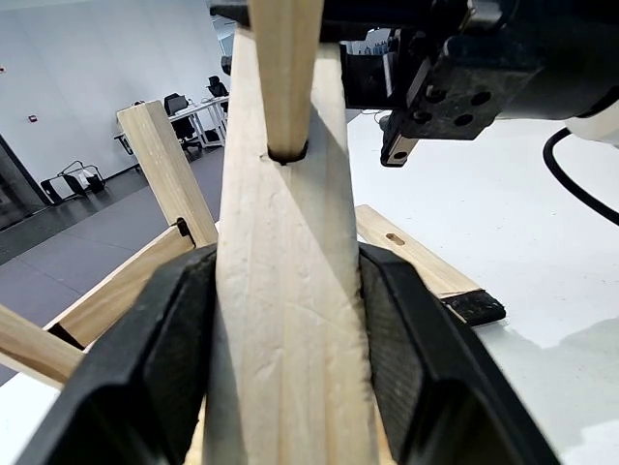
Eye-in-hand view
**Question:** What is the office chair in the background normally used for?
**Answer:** Sitting at a desk

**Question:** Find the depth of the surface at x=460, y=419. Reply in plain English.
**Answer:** The surface at x=460, y=419 appears at a camera distance of 0.054 m.

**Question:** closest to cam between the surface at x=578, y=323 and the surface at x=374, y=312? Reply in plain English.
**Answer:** Weighing the surface at x=578, y=323 against the surface at x=374, y=312 for camera distance, the nearer is the surface at x=374, y=312.

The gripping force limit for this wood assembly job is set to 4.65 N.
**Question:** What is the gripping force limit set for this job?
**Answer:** 4.65 N

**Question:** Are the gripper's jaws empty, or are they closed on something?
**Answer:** The gripper's jaws are closed on a wooden piece.

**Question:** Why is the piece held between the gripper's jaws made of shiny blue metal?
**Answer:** The piece held between the jaws is not blue metal; it is pale wood.

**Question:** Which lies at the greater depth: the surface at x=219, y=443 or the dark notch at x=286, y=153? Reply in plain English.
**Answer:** Of the surface at x=219, y=443 and the dark notch at x=286, y=153, the one farther from the camera is the dark notch at x=286, y=153.

